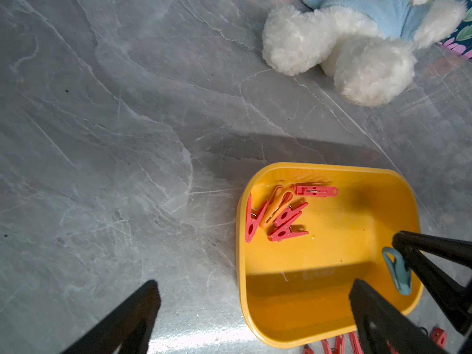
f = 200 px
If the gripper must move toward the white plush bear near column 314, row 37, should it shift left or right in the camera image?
Right.
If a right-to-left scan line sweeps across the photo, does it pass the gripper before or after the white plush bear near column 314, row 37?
After.
